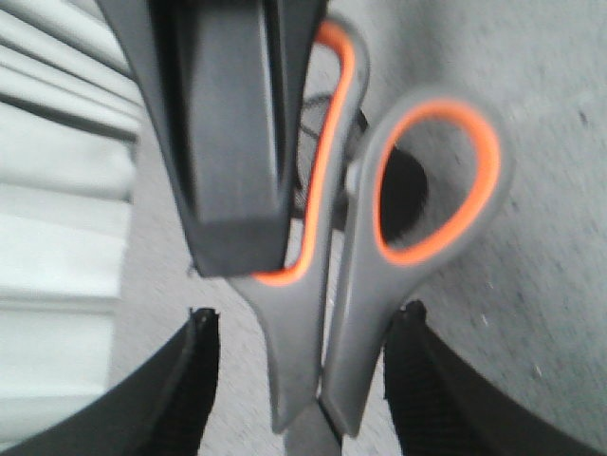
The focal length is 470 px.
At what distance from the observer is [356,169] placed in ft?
0.342

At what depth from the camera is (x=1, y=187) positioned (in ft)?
1.694

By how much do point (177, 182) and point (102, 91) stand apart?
64.2 centimetres

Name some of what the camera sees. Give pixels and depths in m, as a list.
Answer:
- scissors (379, 266): 0.107 m

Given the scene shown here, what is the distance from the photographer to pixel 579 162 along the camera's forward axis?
11.83 inches

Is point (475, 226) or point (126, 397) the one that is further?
point (475, 226)

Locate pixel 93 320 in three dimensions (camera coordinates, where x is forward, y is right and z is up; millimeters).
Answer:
(567, -253, -134)

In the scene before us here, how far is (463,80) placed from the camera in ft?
1.221

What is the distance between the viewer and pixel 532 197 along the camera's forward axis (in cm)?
31.2

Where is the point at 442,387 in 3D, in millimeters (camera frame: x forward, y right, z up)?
(79, 23, -30)

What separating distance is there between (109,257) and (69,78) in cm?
24.3

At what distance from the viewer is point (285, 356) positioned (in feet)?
0.356

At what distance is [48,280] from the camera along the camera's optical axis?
0.536 metres

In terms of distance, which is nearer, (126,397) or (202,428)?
(126,397)

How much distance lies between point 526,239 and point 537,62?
130 millimetres

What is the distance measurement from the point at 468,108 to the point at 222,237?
0.210 ft

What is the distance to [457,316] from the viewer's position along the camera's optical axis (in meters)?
0.320

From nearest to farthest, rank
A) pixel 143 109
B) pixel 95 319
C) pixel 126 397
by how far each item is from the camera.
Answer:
1. pixel 126 397
2. pixel 95 319
3. pixel 143 109
